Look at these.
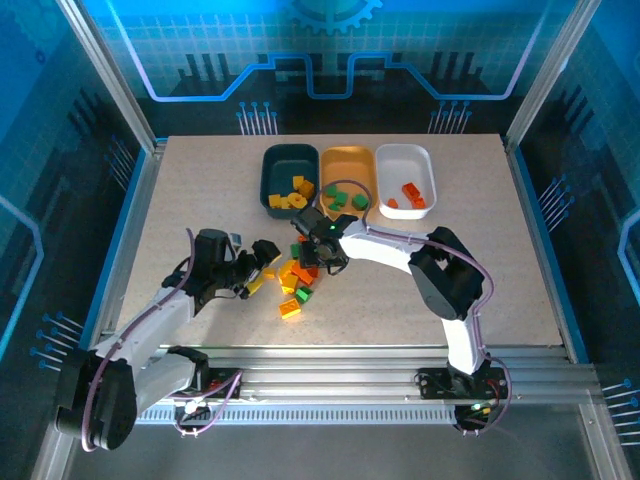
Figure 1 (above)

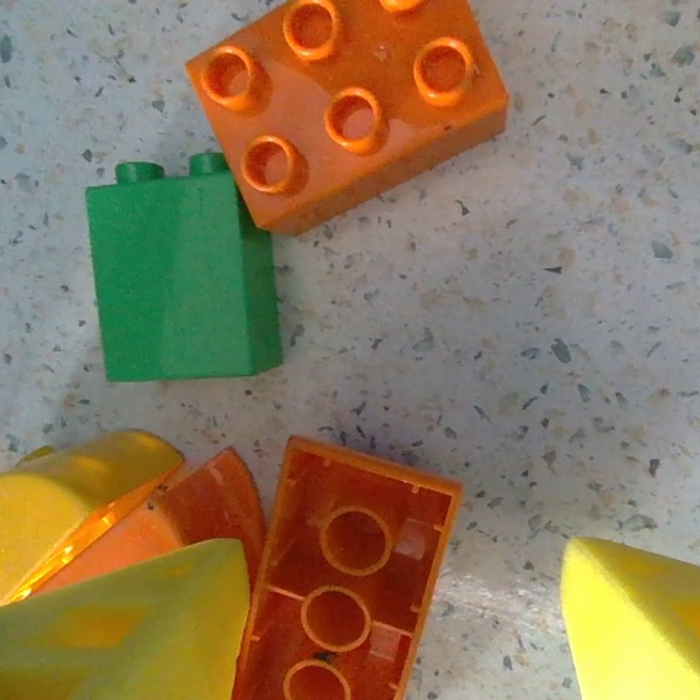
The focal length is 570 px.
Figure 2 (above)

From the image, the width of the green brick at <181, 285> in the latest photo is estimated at three centimetres.
